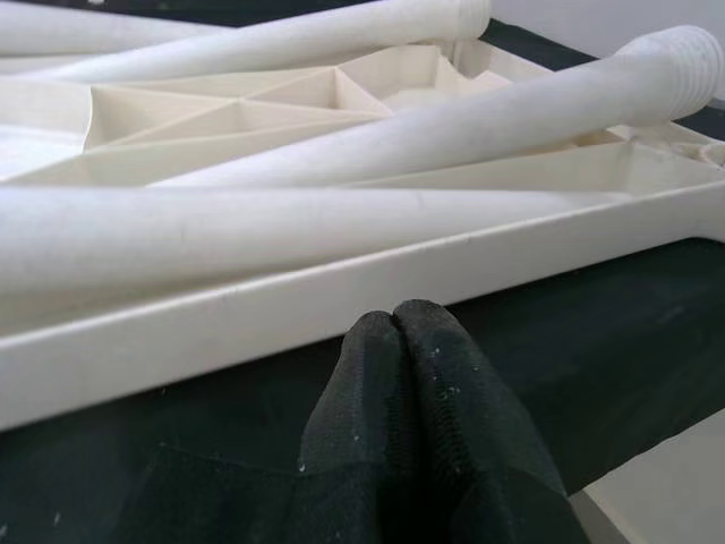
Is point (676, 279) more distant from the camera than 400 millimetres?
nope

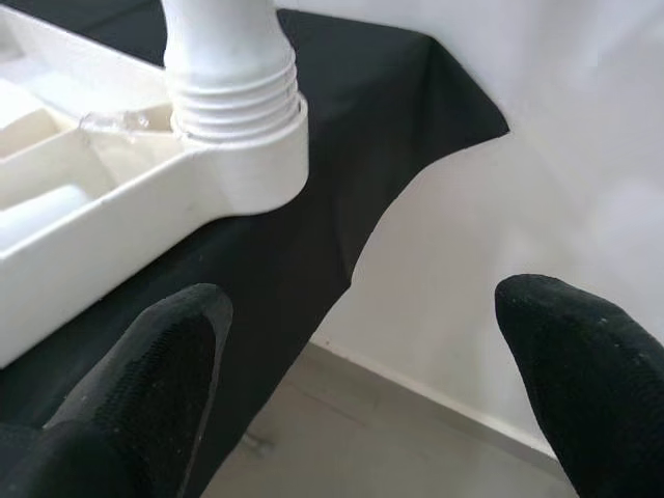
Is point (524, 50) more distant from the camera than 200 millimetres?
yep

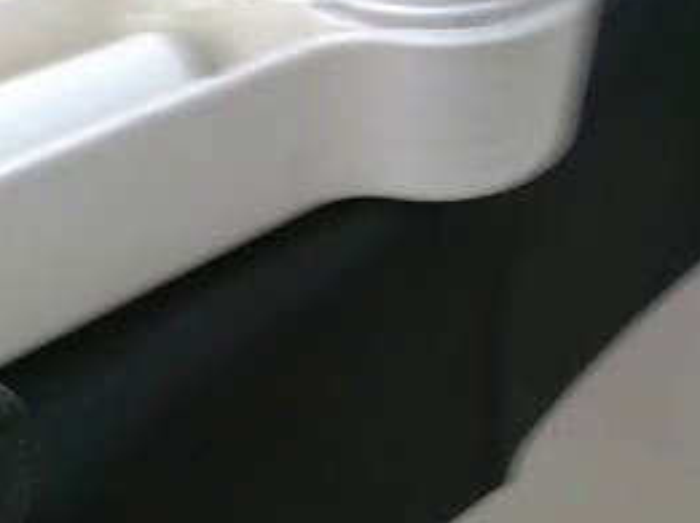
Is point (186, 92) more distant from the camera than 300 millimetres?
nope

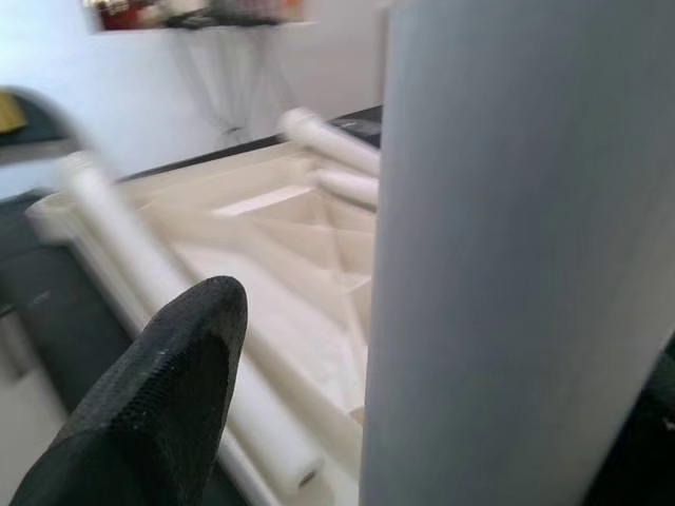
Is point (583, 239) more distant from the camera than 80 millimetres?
nope

